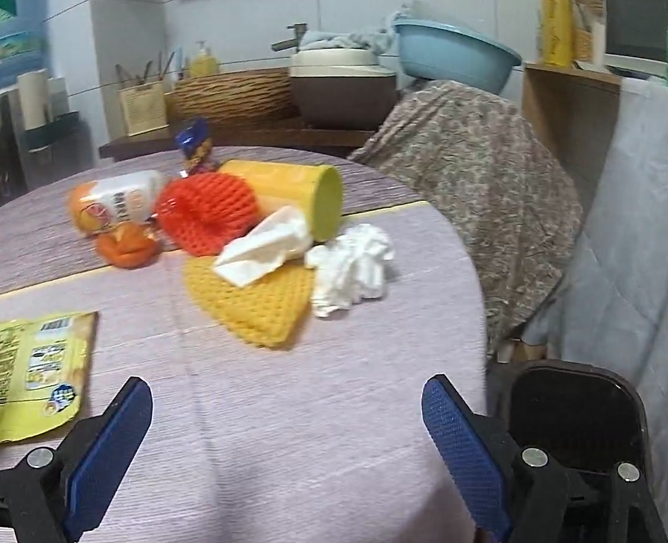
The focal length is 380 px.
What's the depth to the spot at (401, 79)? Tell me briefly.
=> About 91.2 cm.
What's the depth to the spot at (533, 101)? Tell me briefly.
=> About 104.8 cm.
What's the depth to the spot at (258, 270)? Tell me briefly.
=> About 24.9 cm.
